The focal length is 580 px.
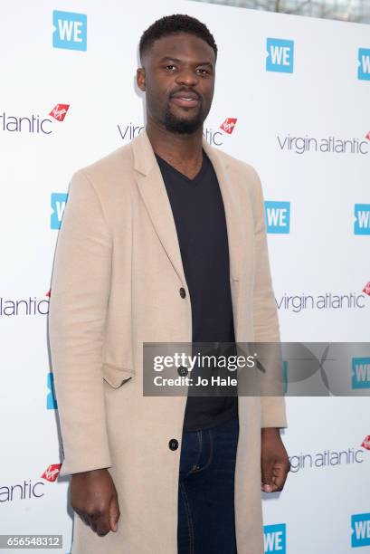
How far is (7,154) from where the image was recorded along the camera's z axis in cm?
243

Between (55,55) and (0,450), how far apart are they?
1698mm

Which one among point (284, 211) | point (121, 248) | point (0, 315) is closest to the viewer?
point (121, 248)

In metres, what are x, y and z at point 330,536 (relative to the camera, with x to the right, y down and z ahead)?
(0.77, 1.38, 3.08)

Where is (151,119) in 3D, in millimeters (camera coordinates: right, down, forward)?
(-99, -463, 1709)

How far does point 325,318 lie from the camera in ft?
9.73

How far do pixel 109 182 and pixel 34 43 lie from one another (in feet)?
3.97

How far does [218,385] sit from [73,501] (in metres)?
0.48

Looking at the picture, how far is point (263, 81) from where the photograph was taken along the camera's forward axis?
2.81 metres

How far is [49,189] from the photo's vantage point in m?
2.49

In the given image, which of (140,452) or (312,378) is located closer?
(140,452)

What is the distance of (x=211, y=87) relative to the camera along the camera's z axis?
66.7 inches

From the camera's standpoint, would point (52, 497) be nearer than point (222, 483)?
No

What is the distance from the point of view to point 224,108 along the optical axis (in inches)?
108

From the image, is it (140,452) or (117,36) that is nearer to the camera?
(140,452)

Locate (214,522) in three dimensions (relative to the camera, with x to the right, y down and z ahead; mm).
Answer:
(85, 698, 1646)

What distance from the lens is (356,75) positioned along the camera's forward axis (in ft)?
9.75

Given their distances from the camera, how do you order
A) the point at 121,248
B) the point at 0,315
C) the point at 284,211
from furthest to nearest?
the point at 284,211, the point at 0,315, the point at 121,248

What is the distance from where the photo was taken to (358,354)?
9.98ft

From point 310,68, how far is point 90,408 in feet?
7.09

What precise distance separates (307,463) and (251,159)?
158 cm

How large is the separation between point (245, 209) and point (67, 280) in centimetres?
62

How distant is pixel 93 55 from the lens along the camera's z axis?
2.51 m
